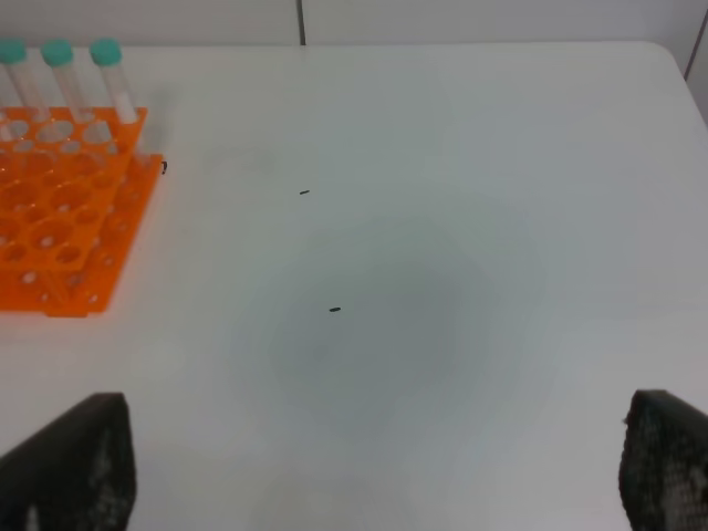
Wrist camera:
Prompt: How far forward of the tool tip is the orange test tube rack at pixel column 74, row 194, along the tool axis?
A) 37.9 cm B) 25.4 cm
Response: A)

Prompt: Sideways adjustment for the orange test tube rack at pixel column 74, row 194?
A) left: 19.4 cm B) right: 19.4 cm
Response: A)

